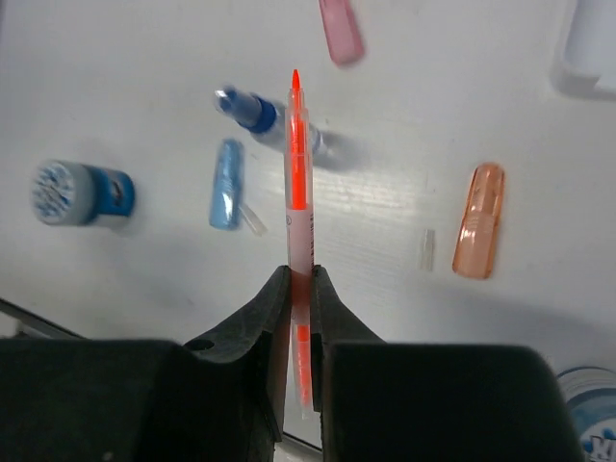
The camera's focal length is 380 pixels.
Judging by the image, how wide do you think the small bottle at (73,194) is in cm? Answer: 5.9
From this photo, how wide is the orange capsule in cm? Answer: 2.4
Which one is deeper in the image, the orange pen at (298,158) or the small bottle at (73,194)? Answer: small bottle
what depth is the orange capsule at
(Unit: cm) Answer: 27.3
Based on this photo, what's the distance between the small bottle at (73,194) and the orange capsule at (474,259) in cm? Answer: 34.9
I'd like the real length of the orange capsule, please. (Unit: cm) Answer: 8.5
